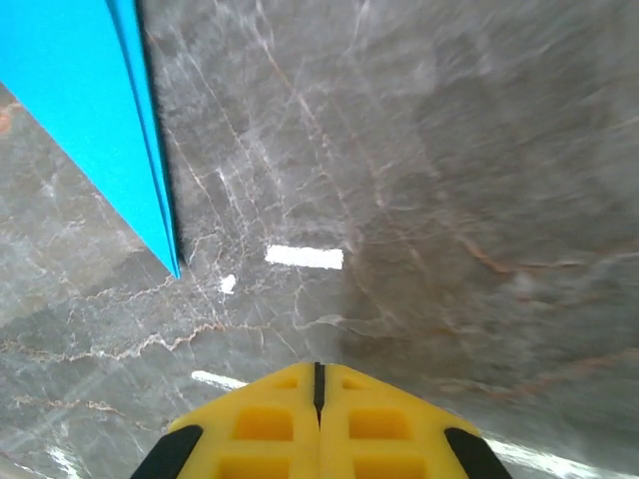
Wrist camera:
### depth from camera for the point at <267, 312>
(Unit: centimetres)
It's roughly 10.5 centimetres from the lens.

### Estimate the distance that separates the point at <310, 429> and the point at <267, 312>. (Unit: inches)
My estimate is 1.8 inches.

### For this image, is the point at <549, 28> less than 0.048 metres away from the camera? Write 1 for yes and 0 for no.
0

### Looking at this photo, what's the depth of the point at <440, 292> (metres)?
0.083 metres.

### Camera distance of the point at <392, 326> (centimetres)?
About 9.1 centimetres.

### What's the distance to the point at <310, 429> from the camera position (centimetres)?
The camera is 6.3 centimetres from the point at <310, 429>.

